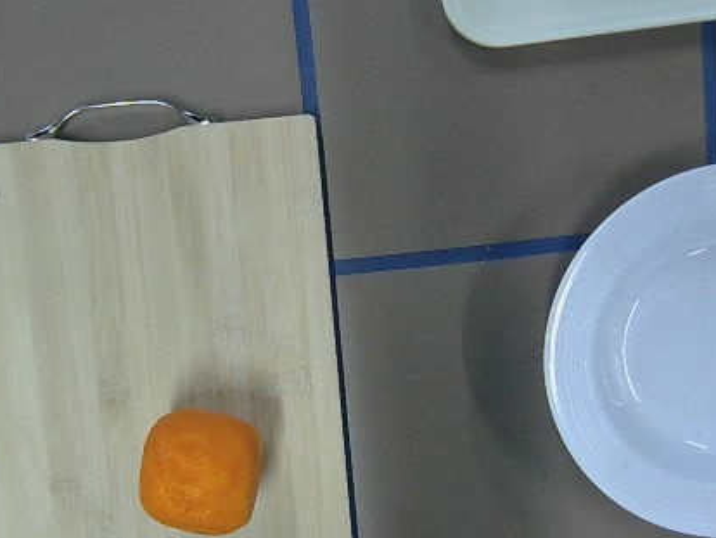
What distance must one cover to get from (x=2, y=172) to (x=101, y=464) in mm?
200

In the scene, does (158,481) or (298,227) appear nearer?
(158,481)

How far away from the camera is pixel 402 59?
0.50 metres

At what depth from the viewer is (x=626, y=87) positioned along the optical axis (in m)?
0.51

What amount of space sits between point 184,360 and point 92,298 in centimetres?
7.1

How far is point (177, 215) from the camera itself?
0.50m

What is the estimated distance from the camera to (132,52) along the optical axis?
1.624ft

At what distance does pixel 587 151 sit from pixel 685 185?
0.200ft

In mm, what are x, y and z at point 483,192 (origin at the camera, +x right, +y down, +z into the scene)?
(78, -47, 512)

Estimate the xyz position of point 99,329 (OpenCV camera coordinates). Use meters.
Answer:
(-0.167, 0.039, 0.504)

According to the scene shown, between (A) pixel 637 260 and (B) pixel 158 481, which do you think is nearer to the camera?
(B) pixel 158 481

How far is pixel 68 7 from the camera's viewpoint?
491 mm

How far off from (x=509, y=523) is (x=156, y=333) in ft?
0.86

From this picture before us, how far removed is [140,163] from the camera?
0.50m

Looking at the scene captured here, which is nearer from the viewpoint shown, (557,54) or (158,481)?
(158,481)

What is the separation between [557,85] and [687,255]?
130 mm

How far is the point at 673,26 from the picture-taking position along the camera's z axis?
0.51 meters

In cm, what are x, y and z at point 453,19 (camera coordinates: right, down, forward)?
(5.7, -14.9, 49.2)

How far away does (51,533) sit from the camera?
515 millimetres

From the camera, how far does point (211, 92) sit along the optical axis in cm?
49.9

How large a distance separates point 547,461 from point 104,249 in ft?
1.04
